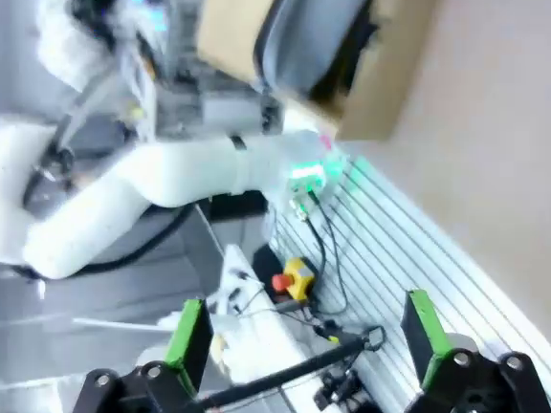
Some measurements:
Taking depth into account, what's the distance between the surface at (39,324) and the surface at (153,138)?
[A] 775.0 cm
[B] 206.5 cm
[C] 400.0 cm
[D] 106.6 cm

B

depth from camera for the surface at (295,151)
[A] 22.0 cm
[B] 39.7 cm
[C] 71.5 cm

C

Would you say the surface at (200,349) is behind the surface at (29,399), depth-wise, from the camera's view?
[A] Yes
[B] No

B

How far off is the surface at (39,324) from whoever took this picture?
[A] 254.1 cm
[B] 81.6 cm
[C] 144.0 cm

A

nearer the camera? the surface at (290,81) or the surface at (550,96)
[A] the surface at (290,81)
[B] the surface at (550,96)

B

